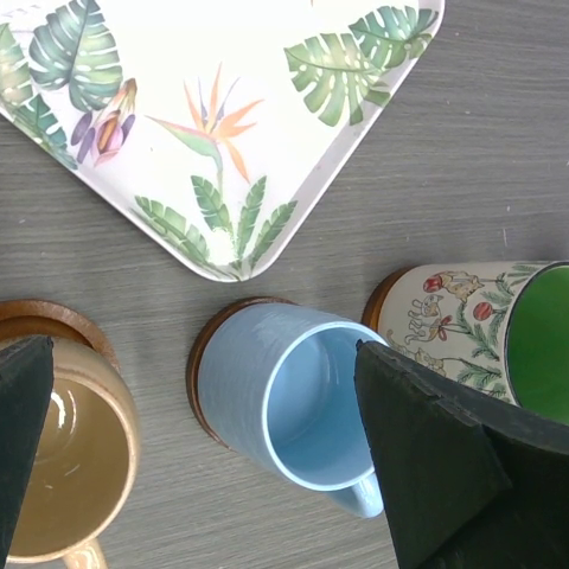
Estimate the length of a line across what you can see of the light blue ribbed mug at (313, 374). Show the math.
Physical size ≈ 8.9 cm
Endpoints: (267, 469), (342, 318)
Size in pixels = sqrt((342 - 267)^2 + (469 - 318)^2) = 169 px
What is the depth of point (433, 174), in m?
0.412
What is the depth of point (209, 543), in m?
0.352
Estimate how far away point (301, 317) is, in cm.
28.6
